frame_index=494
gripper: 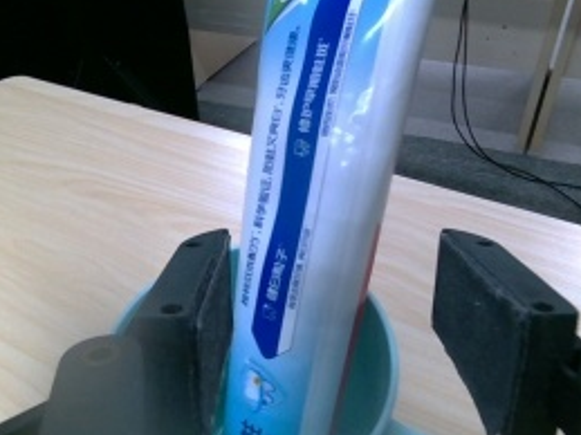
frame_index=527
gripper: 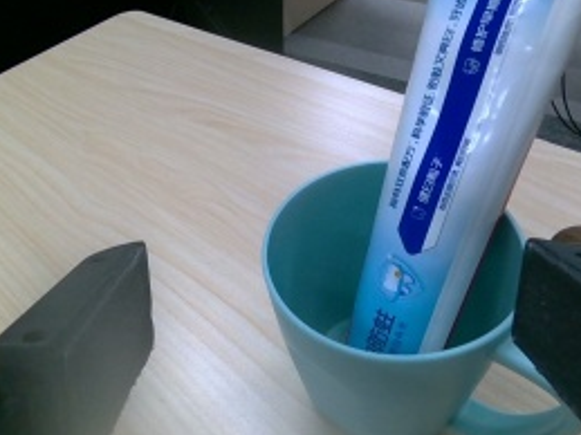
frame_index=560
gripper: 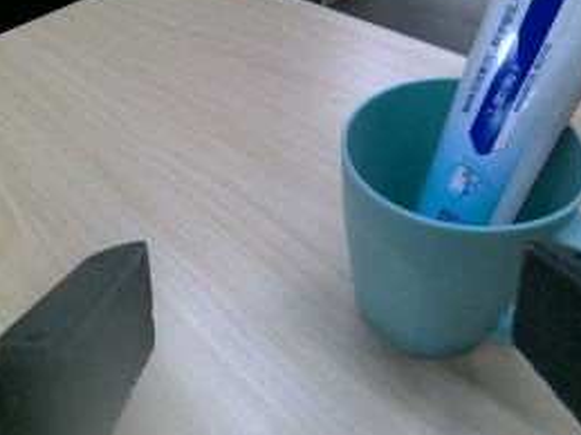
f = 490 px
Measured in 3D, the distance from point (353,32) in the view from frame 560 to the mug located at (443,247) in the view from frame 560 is 34.2 centimetres.
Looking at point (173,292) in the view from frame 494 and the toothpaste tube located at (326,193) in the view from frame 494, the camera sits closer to point (173,292) in the view from frame 494.
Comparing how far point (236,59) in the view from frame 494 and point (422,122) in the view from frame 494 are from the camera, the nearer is point (422,122) in the view from frame 494.
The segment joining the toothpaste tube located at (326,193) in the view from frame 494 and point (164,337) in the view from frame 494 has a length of 6.5 centimetres.
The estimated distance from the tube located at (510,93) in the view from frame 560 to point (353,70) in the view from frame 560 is 24.8 centimetres.
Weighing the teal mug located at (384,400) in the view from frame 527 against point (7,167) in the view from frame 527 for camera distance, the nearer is the teal mug located at (384,400) in the view from frame 527.
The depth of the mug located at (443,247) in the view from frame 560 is 15.8 centimetres.
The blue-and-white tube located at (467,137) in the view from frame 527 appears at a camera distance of 14.8 centimetres.
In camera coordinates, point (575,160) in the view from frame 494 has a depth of 137.1 centimetres.
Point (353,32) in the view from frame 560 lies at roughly 45.0 centimetres from the camera.
